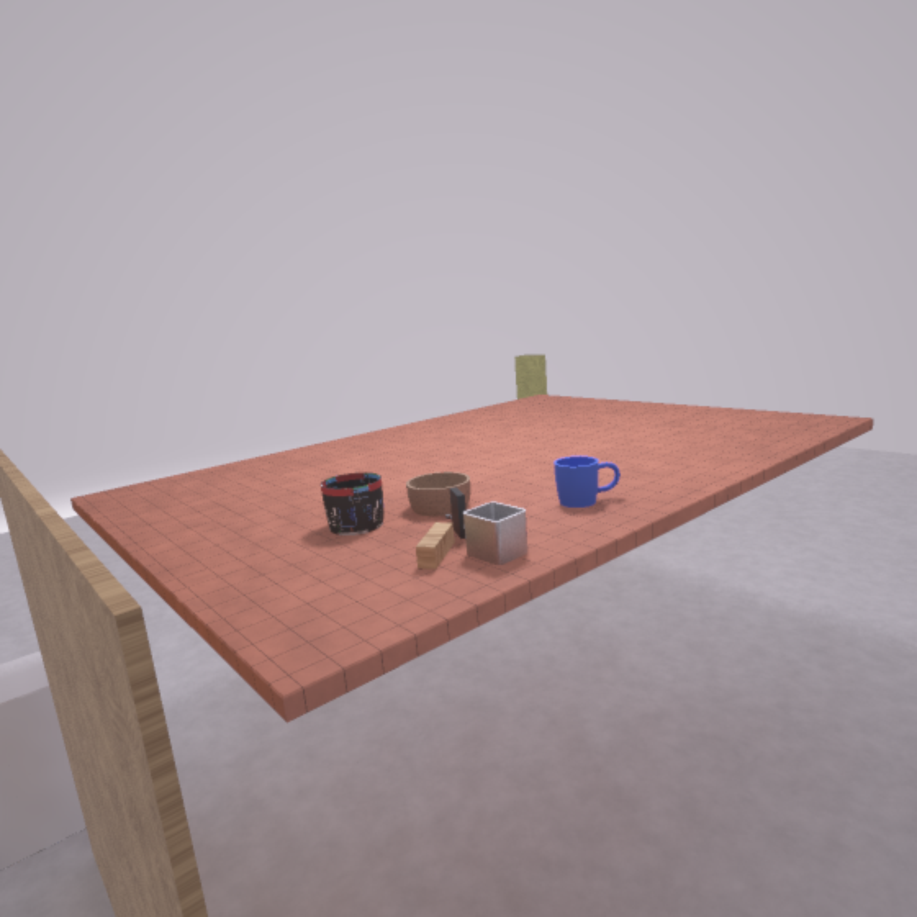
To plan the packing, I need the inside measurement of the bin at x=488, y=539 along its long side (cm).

7

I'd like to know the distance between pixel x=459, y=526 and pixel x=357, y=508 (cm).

18

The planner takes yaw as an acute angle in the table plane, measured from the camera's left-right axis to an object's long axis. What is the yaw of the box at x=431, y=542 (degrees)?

76

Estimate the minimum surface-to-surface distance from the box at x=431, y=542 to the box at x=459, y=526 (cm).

2

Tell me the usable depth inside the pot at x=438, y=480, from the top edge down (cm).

5

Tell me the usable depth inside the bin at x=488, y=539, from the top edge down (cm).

6

